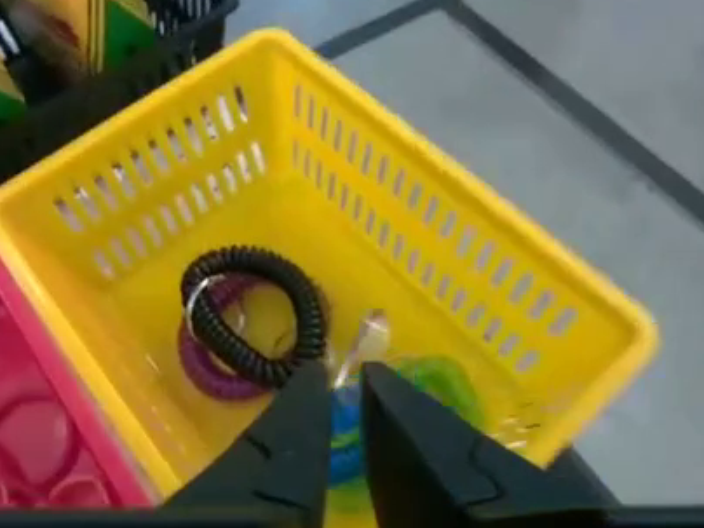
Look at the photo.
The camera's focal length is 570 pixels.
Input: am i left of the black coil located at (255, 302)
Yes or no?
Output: No
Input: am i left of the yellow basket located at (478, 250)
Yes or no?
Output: Yes
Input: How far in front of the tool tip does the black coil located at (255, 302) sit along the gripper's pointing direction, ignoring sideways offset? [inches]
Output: 3.9
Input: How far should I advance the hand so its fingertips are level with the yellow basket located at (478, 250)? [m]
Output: 0.065
